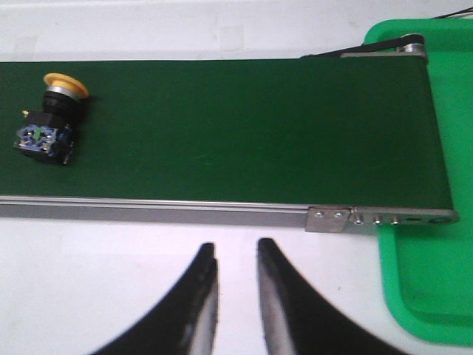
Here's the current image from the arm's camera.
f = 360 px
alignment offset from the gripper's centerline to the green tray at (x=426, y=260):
Right 17 centimetres, then down 12 centimetres
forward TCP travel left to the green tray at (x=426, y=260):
19 centimetres
